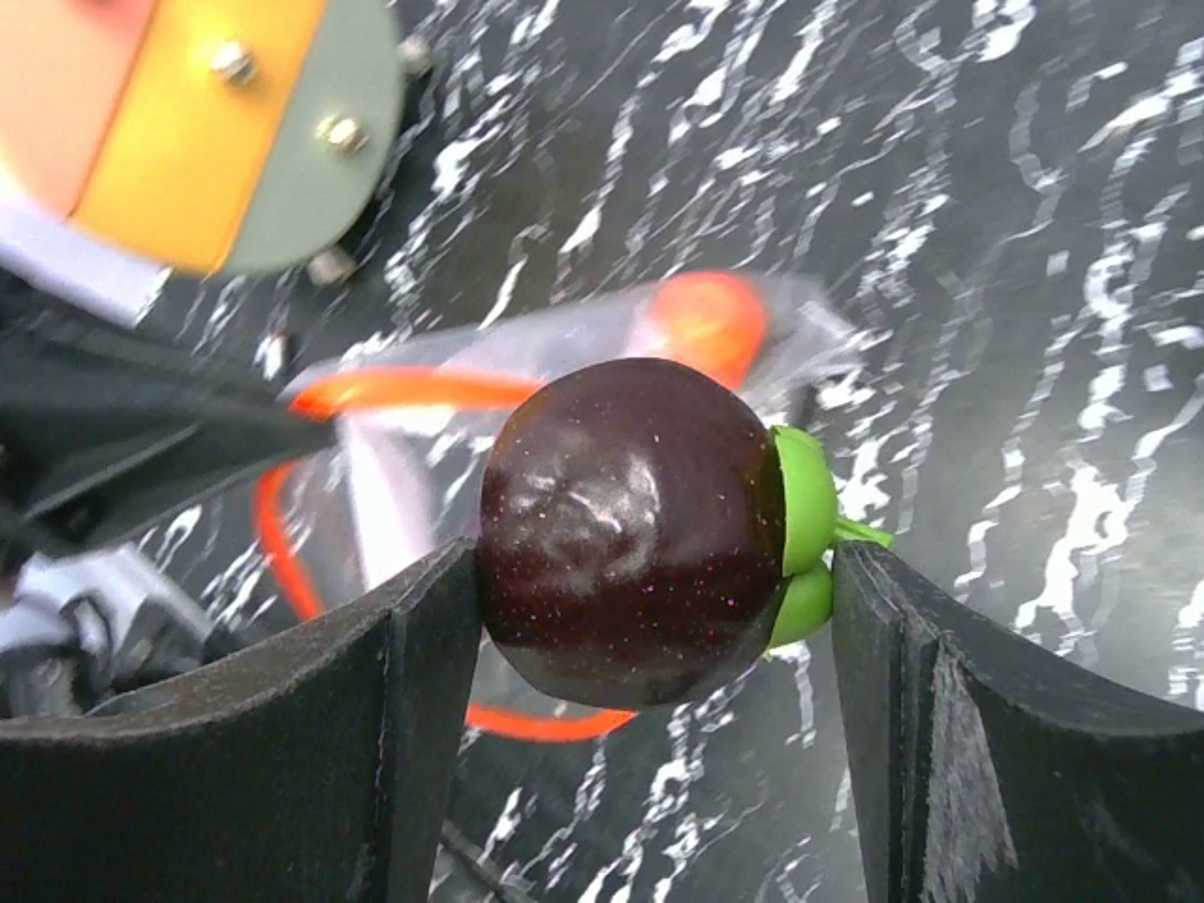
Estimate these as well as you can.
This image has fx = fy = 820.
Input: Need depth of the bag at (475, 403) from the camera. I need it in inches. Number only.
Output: 9.7
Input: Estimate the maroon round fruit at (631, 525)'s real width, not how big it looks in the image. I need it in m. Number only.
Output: 0.051
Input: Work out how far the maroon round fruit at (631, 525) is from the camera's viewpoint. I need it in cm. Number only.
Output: 12.8
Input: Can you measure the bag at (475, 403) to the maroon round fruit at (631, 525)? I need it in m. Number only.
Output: 0.133
